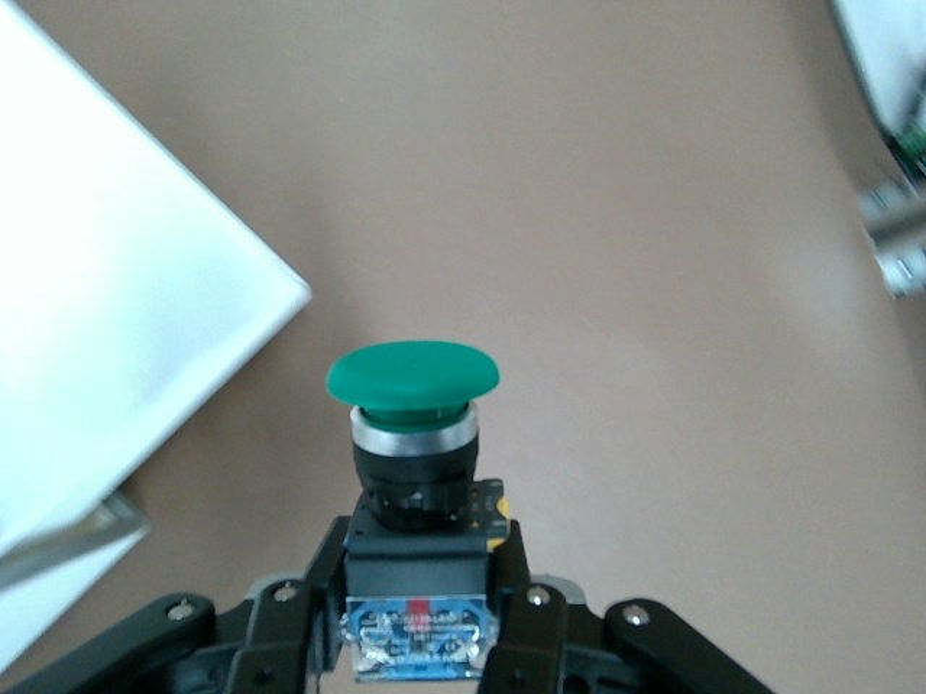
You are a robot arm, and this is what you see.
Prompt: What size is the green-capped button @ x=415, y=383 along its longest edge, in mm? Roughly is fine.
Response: Estimated 36 mm.

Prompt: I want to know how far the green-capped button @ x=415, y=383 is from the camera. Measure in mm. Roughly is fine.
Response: 117 mm, roughly.

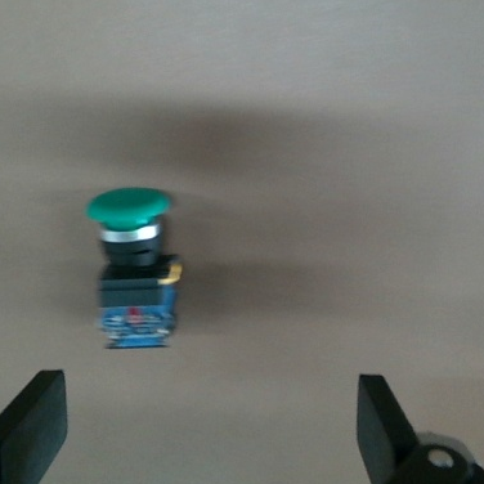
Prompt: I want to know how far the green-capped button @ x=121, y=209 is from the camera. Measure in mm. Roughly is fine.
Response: 235 mm, roughly.

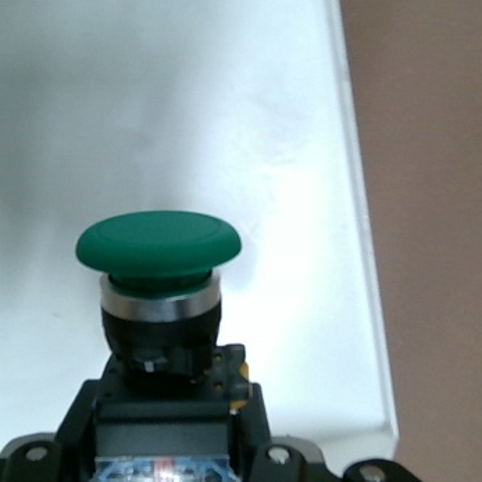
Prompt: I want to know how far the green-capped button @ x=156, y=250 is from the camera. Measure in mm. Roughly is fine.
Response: 129 mm, roughly.

